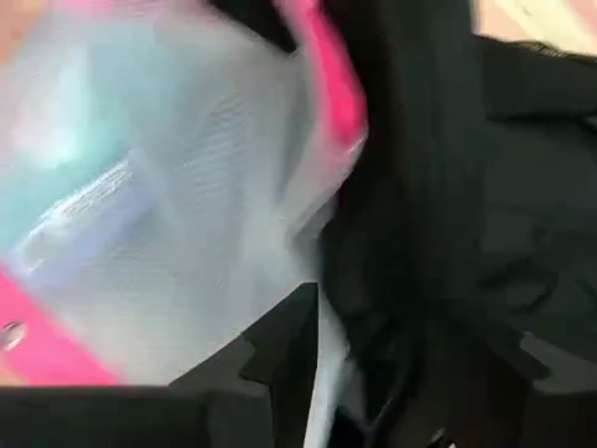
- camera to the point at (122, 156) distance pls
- Somewhere near 20.2 centimeters.
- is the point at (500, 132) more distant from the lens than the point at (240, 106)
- yes
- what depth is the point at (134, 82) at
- I'd estimate 19.6 centimeters.
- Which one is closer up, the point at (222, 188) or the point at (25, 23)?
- The point at (222, 188), it seems.
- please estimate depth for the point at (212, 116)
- Around 18.6 centimeters.
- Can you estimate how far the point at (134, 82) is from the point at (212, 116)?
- It comes to 4.3 centimeters.
